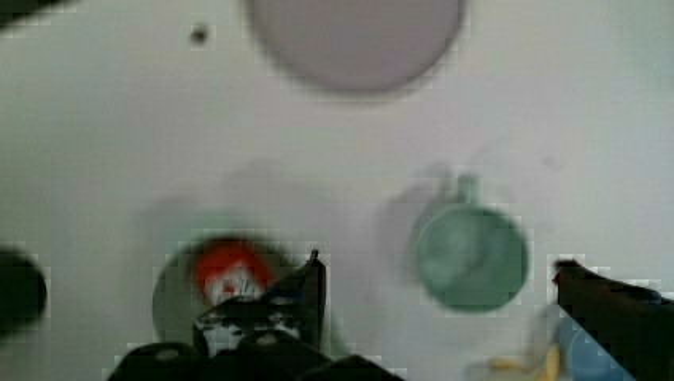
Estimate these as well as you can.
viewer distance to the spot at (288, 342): 10.1cm
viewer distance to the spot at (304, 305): 12.1cm
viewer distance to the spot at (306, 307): 12.0cm
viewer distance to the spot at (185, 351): 9.6cm
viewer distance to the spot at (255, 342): 10.2cm
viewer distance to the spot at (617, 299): 13.6cm
